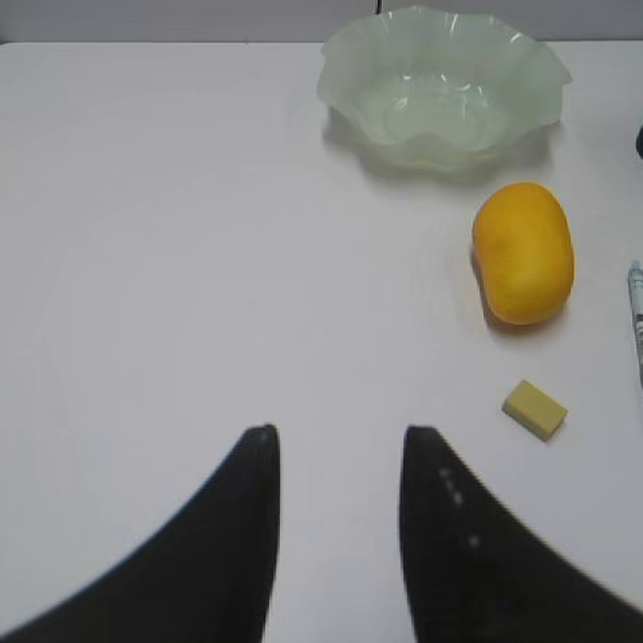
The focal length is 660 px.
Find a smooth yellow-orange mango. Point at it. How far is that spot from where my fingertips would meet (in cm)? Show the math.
Where the fingertips would meet: at (339, 492), depth ≈ 12.0 cm
Smooth yellow-orange mango: at (521, 237), depth ≈ 43.0 cm
Forward = object depth − fingertip depth = 43.0 − 12.0 = 31.0 cm
Right of the fingertips ≈ 12.6 cm
Down from the fingertips ≈ -7.5 cm
Distance = √(forward² + right² + down²) = √(31.0² + 12.6² + (-7.5)²) = 34.3 cm
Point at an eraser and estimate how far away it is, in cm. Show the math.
Pixel: (533, 409)
Edges: (522, 425), (545, 394)
Apparent span = √((545 − 522)² + (425 − 394)²) = 39 px
Physical span ≈ 2.4 cm
Depth = focal length × physical span / apparent span = 660 × 2.4 / 39 = 40.6 cm
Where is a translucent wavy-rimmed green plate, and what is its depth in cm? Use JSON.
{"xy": [441, 87], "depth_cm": 63.3}
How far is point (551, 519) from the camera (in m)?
0.360
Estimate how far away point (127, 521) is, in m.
0.356
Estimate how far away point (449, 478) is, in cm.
9.6
